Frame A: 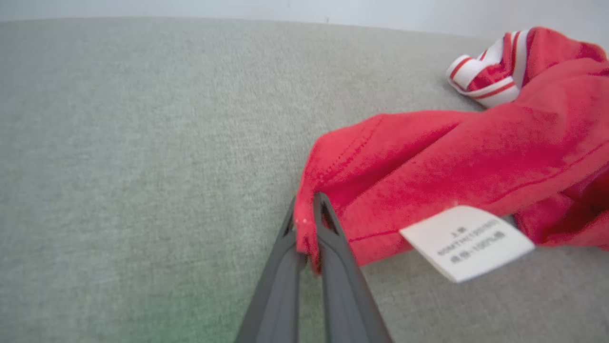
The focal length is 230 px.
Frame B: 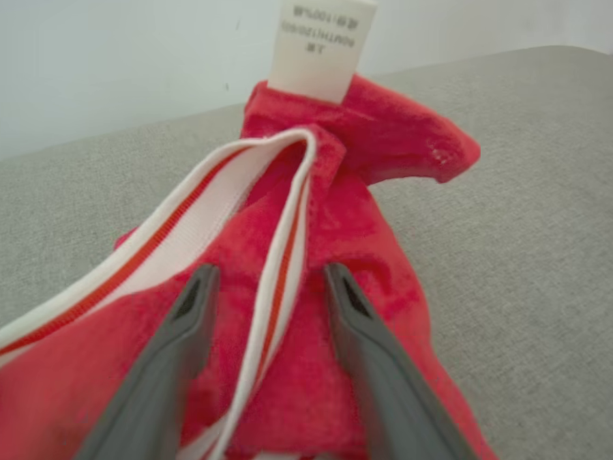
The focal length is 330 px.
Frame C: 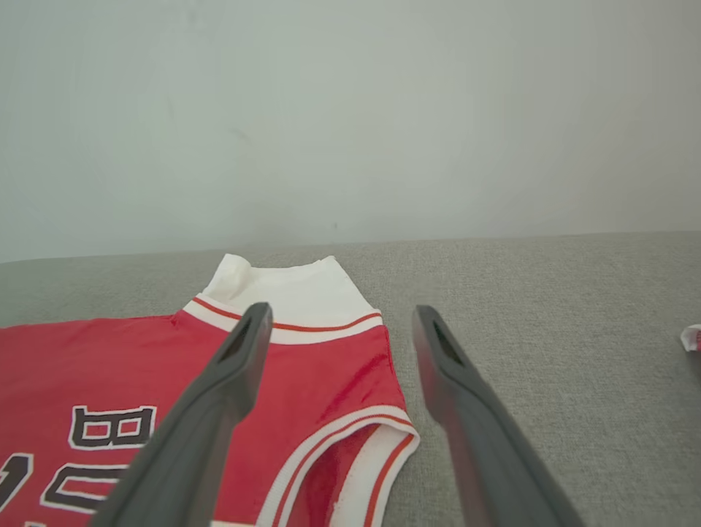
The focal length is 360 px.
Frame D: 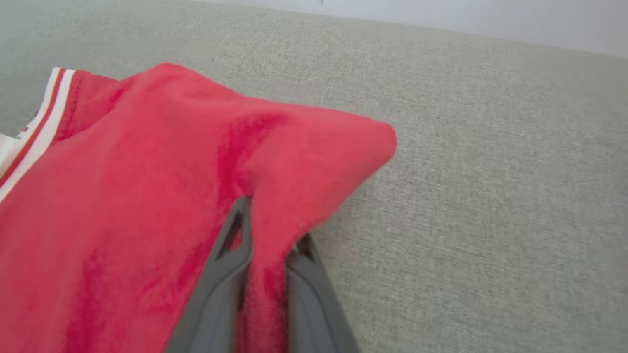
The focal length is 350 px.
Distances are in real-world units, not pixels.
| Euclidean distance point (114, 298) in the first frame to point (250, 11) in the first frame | 53.5 centimeters |
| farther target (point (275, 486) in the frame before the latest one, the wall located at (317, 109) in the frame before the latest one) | the wall located at (317, 109) in the frame before the latest one |
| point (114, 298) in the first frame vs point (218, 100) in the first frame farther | point (218, 100) in the first frame |
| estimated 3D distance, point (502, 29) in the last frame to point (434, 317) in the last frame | 55.7 centimeters |
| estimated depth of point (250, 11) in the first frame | 45.4 centimeters |
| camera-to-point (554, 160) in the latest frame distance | 21.9 centimeters |
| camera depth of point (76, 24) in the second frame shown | 39.3 centimeters |
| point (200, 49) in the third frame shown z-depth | 53.8 centimeters |
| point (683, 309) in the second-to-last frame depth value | 24.3 centimeters |
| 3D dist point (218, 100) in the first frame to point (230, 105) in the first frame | 0.9 centimeters |
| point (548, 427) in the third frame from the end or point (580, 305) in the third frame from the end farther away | point (580, 305) in the third frame from the end |
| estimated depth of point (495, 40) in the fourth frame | 33.1 centimeters |
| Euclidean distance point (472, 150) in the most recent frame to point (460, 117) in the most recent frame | 3.1 centimeters |
